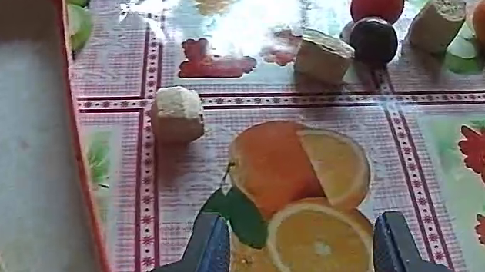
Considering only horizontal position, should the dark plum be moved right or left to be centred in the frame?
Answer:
left
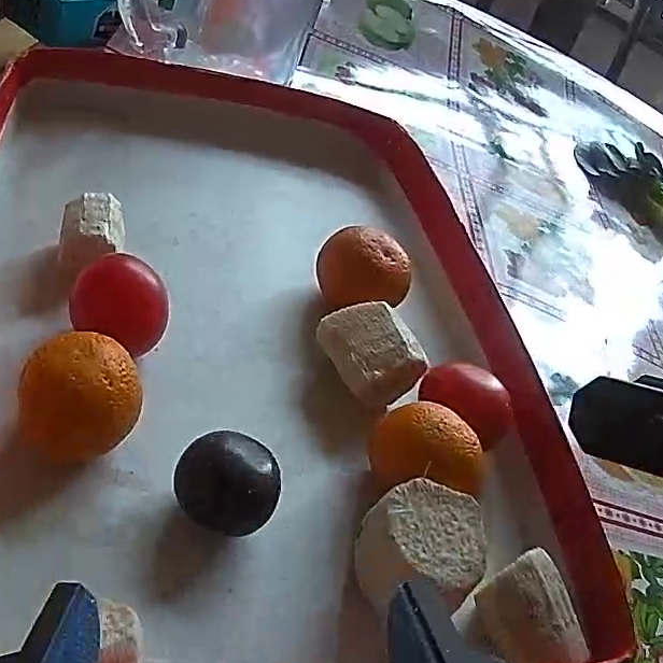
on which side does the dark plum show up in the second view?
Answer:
left
